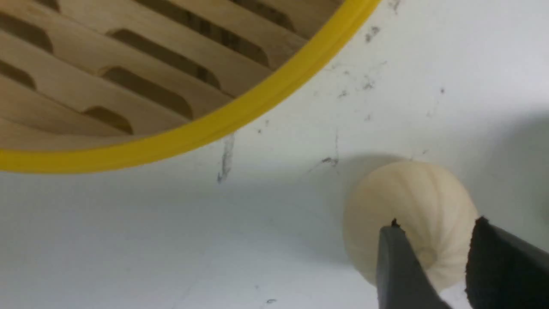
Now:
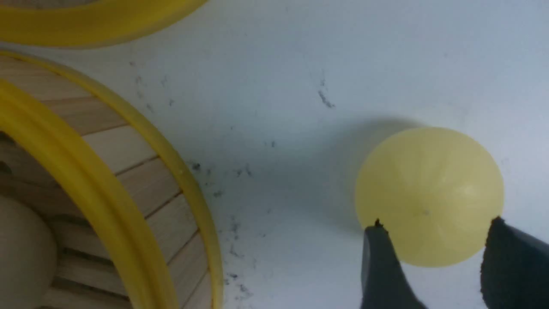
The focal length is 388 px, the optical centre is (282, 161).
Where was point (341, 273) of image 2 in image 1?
out of view
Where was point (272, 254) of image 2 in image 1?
out of view
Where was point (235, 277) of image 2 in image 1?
out of view
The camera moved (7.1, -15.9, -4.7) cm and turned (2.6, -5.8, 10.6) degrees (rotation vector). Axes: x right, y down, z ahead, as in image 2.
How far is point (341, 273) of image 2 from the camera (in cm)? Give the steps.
In image 1: out of view, so can't triangulate
Depth ~ 18.6 cm
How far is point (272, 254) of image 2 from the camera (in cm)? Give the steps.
In image 1: out of view, so can't triangulate
Depth ~ 18.8 cm
